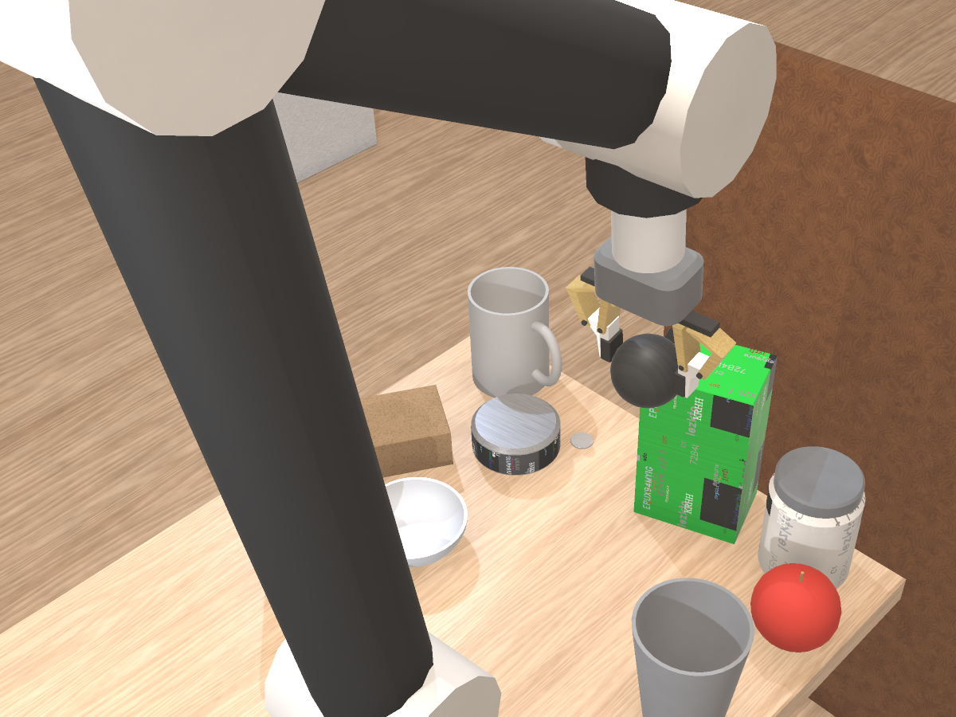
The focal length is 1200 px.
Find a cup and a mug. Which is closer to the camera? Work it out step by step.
Cup: at (690, 643), depth ≈ 91.8 cm
Mug: at (511, 337), depth ≈ 116.3 cm
Comparison: 91.8 < 116.3
Closer: cup
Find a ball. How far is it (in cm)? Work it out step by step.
Position in the image: (644, 370)
Endpoints: (644, 334), (644, 407)
Size in pixels = 407 − 334 = 73 px
True size ≈ 5.5 cm
Distance from the camera = focal length × true size ÷ size in pixels = 1200 × 5.5 ÷ 73 = 90.4 cm
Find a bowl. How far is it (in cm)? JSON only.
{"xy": [427, 518], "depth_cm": 108.9}
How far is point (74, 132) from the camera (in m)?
0.44
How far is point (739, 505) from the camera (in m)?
1.02
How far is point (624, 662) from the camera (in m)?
0.96
